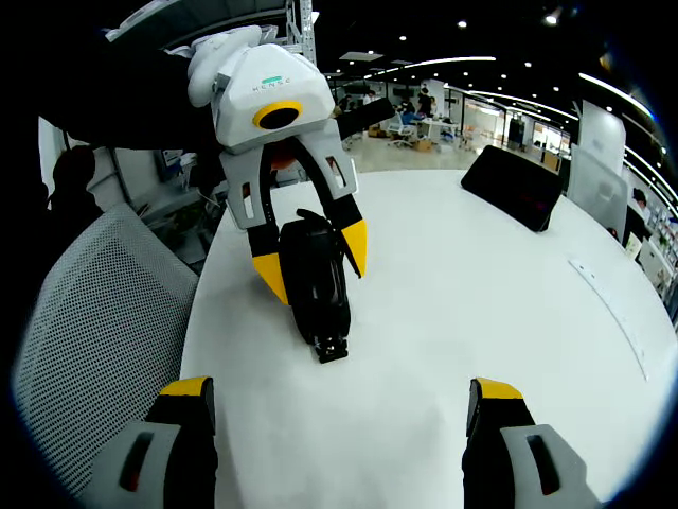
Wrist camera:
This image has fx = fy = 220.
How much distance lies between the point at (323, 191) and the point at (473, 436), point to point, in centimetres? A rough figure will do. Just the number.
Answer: 18
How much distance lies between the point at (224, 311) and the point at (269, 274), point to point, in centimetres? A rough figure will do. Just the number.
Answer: 9
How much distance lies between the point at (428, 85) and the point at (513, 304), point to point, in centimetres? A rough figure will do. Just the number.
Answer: 562
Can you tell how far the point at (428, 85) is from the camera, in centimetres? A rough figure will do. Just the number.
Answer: 350
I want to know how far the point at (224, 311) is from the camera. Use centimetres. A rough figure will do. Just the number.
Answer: 21
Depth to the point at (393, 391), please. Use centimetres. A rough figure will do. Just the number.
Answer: 15
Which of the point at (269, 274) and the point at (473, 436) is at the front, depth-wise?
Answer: point at (473, 436)
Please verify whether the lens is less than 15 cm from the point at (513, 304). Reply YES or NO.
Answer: NO
